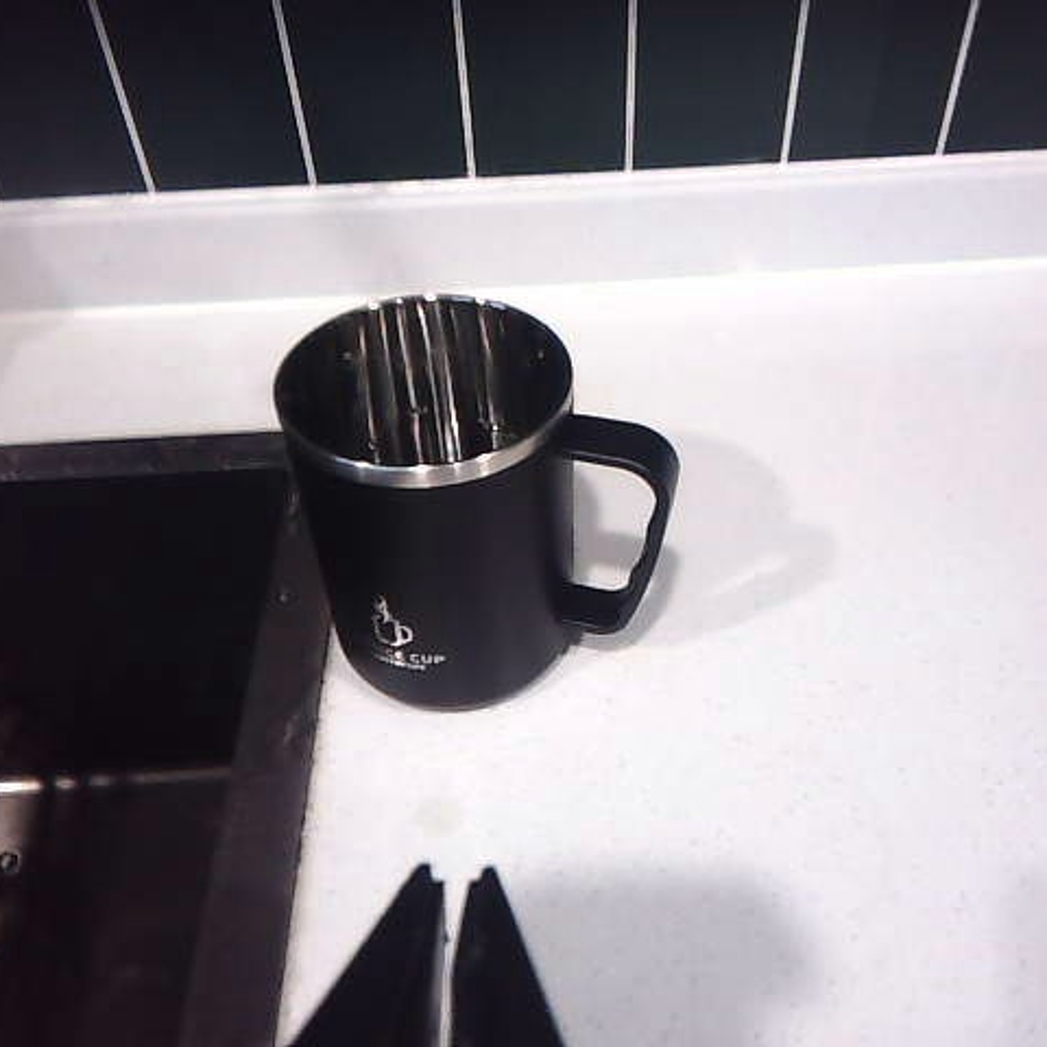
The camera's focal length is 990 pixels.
width (the matte black mug seen at column 437, row 437):
10.3 centimetres
estimated depth of the matte black mug seen at column 437, row 437:
33.3 centimetres
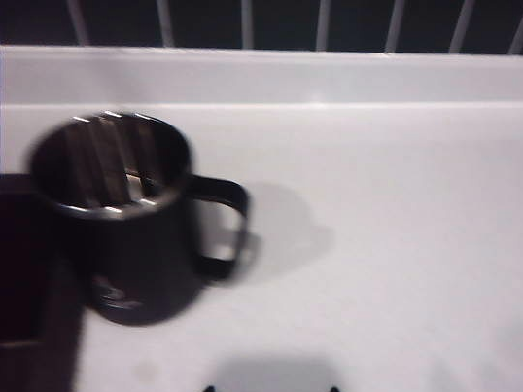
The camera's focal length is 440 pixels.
estimated depth of the matte black mug seen at column 119, row 185:
28.9 centimetres
